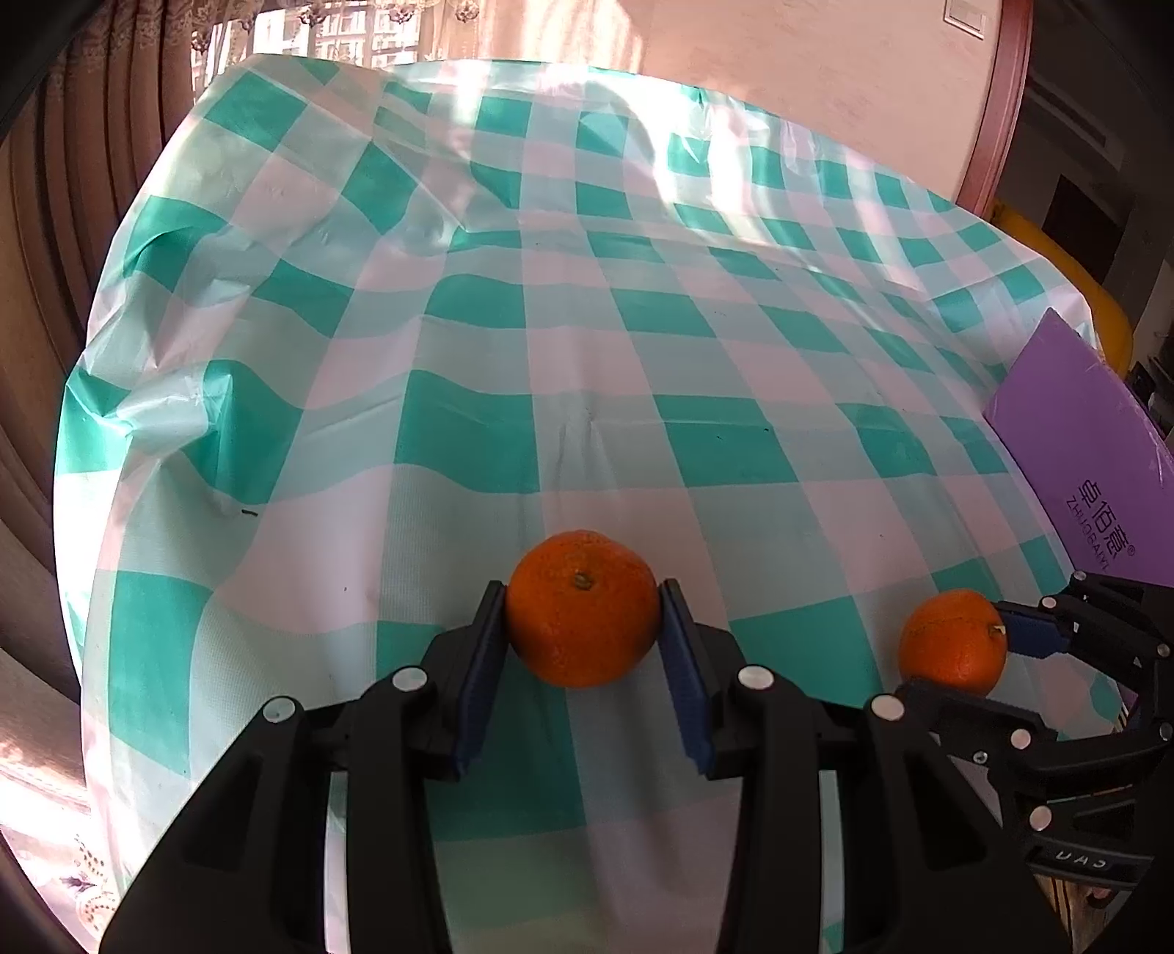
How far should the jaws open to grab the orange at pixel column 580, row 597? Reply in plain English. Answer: The orange at pixel column 580, row 597: about 3.8 centimetres.
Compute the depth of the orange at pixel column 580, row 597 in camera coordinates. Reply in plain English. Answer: Approximately 10.2 centimetres.
